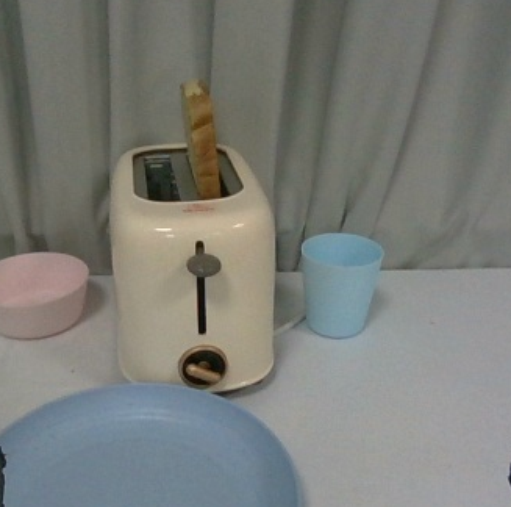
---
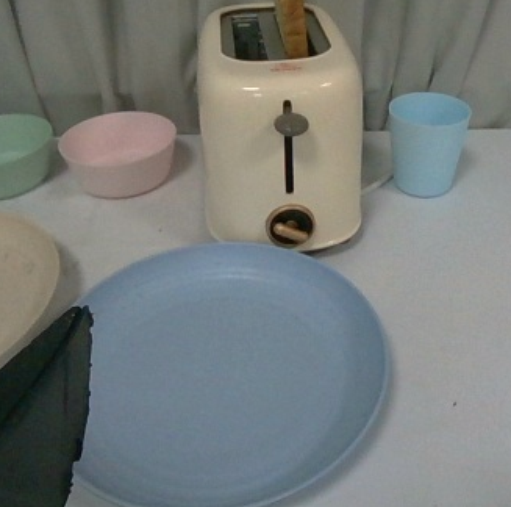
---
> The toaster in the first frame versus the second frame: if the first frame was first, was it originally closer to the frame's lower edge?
yes
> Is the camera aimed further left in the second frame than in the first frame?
yes
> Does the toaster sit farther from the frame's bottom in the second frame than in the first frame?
yes
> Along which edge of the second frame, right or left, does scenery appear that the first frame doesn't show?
left
